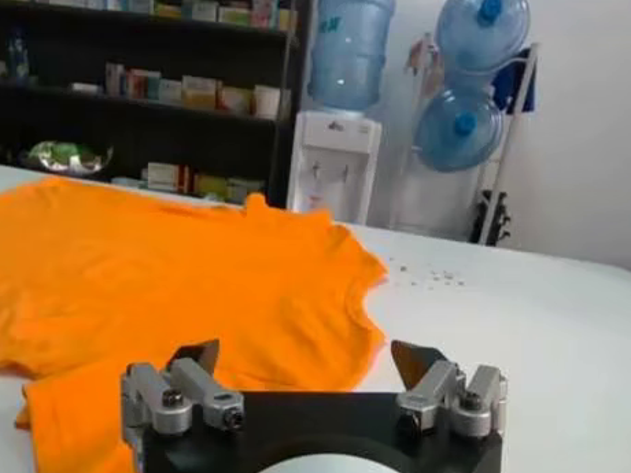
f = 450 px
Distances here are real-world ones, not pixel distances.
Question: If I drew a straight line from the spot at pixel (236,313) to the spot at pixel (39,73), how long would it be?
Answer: 218 centimetres

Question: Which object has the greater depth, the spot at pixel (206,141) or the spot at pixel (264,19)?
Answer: the spot at pixel (206,141)

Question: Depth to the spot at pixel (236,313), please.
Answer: 41 centimetres

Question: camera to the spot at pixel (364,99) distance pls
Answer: 163 centimetres

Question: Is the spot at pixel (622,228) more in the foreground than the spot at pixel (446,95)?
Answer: no

